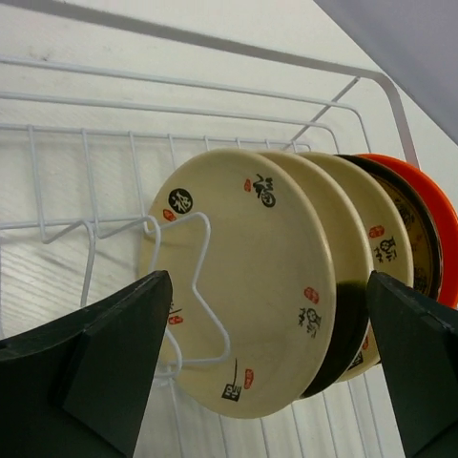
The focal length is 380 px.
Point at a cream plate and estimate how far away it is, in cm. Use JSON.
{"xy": [251, 286], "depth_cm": 19.9}
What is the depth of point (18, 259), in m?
0.23
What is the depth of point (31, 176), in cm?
24.3
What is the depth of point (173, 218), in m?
0.23
